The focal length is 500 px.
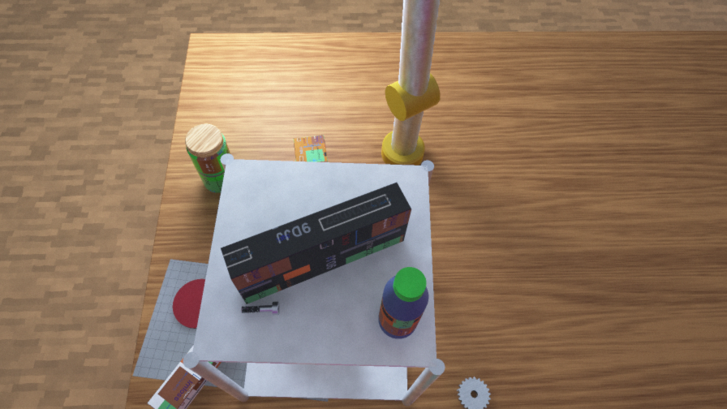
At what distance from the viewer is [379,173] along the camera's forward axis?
670mm

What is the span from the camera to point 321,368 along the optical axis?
84.6cm

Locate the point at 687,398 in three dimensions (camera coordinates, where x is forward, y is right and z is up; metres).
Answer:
(0.847, 0.553, -0.330)

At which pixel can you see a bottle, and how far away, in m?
(403, 303), 0.472 m

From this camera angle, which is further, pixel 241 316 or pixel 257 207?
pixel 257 207

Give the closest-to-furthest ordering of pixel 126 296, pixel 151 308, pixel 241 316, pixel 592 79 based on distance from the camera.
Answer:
pixel 241 316 < pixel 151 308 < pixel 592 79 < pixel 126 296

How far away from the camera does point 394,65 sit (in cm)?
118.2

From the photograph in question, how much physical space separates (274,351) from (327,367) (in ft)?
1.032

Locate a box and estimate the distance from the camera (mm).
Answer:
(317, 243), 523 mm

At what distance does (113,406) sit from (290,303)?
1139mm

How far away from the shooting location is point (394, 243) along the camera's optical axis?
0.615 metres

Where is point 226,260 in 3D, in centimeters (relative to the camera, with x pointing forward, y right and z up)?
(51.1, -14.1, -5.7)

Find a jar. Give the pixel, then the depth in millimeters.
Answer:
(208, 154), 887 millimeters

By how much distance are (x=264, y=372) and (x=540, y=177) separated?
26.49 inches

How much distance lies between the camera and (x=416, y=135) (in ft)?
3.186

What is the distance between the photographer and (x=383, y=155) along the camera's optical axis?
1.037 meters

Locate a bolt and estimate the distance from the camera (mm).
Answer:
(263, 308), 567 mm

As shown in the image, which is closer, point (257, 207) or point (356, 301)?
point (356, 301)

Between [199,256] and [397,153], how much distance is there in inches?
17.30

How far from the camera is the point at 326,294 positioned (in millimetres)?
588

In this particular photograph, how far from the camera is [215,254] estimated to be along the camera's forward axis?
0.608 metres
